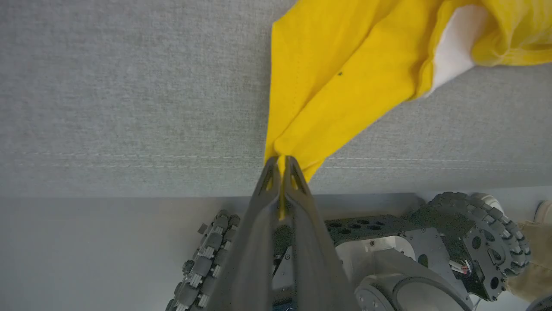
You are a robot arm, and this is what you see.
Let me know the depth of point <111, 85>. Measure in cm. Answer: Roughly 11.0 cm.
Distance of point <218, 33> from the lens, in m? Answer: Depth: 0.109 m.
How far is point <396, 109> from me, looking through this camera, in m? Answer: Point <396, 109> sits about 0.145 m away.
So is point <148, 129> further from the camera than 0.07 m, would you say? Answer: Yes.
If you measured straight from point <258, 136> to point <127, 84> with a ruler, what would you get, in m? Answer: Around 0.079 m, point to point.
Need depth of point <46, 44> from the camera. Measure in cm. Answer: The depth is 9.7 cm.
